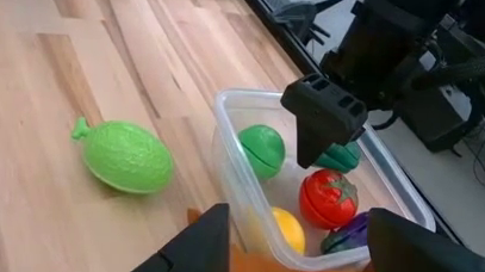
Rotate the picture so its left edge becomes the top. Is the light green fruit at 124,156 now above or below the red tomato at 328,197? above
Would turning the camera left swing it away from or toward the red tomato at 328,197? away from
